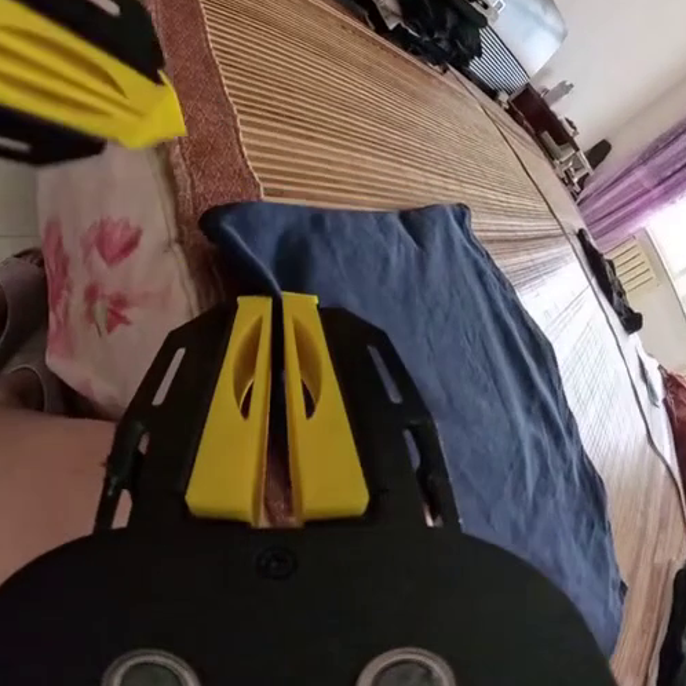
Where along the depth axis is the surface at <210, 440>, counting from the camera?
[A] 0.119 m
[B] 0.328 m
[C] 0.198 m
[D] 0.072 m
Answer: D
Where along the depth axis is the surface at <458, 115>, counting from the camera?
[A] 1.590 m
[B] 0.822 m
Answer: B
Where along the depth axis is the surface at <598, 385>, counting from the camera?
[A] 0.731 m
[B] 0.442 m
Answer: A
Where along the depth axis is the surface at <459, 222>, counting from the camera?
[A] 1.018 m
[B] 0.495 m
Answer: B
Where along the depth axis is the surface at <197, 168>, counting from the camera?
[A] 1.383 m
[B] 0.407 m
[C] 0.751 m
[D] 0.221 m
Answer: D
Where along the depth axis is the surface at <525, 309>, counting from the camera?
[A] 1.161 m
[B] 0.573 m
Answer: B
